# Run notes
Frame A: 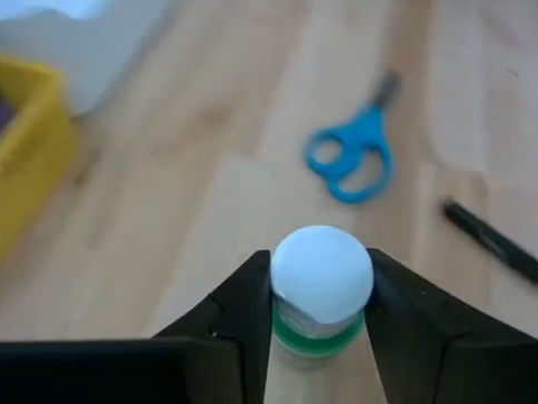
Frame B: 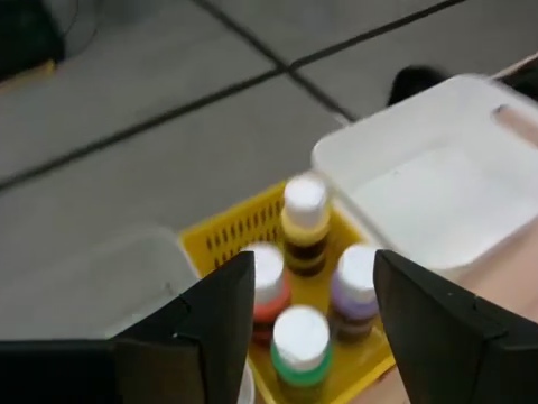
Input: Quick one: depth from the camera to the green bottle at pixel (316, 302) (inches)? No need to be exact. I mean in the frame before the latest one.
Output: The camera is 3 inches from the green bottle at pixel (316, 302).
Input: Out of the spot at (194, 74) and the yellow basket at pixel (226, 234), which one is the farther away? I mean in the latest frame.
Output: The spot at (194, 74) is the farther one.
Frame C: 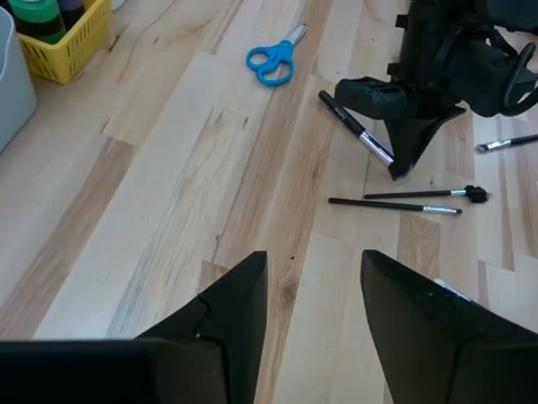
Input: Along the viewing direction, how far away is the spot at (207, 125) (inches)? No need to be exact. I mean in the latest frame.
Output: Its depth is about 15 inches.
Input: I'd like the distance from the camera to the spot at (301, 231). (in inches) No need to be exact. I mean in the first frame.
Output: 4 inches or so.
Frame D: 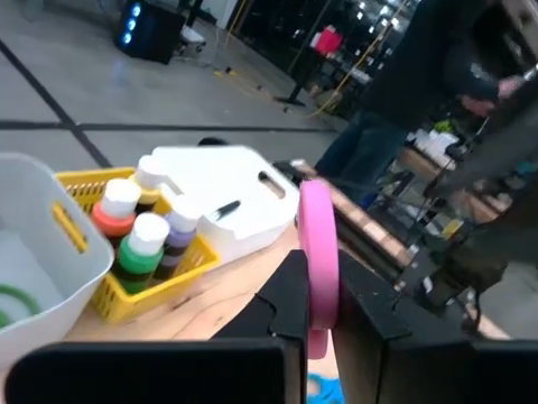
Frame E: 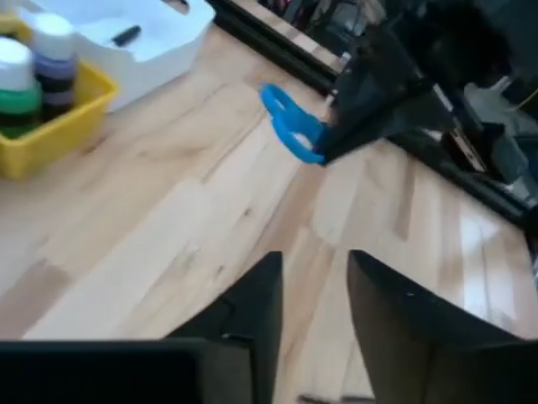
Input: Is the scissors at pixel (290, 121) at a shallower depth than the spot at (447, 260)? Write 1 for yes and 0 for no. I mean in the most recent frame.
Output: 1
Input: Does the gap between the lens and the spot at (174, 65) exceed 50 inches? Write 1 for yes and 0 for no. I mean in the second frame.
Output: 1
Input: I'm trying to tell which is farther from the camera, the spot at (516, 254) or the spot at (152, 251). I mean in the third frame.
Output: My answer is the spot at (516, 254).
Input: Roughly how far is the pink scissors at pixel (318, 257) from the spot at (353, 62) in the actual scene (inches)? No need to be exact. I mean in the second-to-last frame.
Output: Looks like 182 inches.
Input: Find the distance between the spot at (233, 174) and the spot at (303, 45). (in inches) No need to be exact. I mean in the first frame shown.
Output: Somewhere around 6 inches.
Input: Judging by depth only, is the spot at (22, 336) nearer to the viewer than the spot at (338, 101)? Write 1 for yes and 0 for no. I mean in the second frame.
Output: 1
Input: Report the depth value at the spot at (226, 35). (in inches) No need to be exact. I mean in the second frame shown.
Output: About 94 inches from the camera.
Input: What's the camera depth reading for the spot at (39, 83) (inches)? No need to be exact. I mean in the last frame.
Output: The depth is 11 inches.
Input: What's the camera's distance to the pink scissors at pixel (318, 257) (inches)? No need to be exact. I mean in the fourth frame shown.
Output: Close to 4 inches.
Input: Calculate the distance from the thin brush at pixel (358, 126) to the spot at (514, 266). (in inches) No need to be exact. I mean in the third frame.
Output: approx 9 inches
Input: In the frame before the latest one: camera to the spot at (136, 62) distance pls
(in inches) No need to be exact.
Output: Close to 130 inches.
